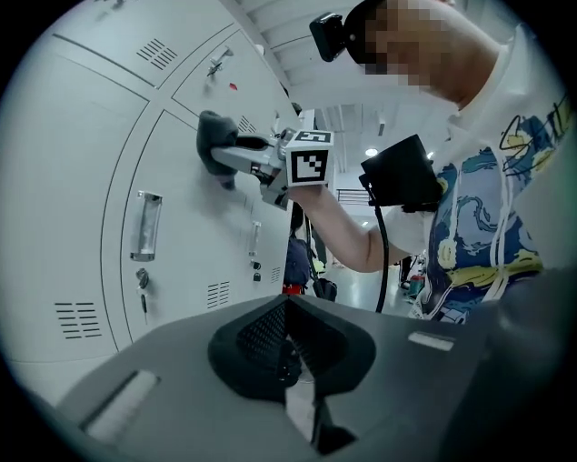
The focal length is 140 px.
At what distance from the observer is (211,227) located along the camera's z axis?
0.894ft

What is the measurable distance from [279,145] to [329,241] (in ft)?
0.726

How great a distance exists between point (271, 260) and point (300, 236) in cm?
69.6

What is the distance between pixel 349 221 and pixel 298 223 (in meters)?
0.866

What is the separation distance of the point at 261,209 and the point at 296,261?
0.651 meters

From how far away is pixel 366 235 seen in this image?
30.4cm

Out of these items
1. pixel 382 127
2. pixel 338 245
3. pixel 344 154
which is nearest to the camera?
pixel 338 245

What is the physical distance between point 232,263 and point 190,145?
28.3 centimetres

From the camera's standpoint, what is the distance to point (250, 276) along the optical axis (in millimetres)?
407

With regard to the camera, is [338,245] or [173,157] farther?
[338,245]

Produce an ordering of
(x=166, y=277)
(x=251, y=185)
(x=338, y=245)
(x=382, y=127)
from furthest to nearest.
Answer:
(x=382, y=127) > (x=251, y=185) > (x=338, y=245) > (x=166, y=277)

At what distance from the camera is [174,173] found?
0.187 metres

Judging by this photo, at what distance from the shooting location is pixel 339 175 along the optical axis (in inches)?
209.84

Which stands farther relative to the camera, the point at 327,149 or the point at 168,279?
the point at 168,279

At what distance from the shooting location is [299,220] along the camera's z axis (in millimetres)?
1145

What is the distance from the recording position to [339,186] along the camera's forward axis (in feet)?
17.403

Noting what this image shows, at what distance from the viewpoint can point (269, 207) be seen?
1.555 ft

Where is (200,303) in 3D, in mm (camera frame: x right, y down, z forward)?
(-193, 159, 251)

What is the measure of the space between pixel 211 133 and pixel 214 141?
1.6 cm

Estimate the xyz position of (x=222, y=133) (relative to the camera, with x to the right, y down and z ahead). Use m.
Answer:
(-0.095, -0.139, 0.160)

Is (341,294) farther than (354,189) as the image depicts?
No

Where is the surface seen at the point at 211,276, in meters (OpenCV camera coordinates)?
(-0.175, 0.104, 0.279)

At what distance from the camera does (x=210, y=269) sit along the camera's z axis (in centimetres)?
27.6
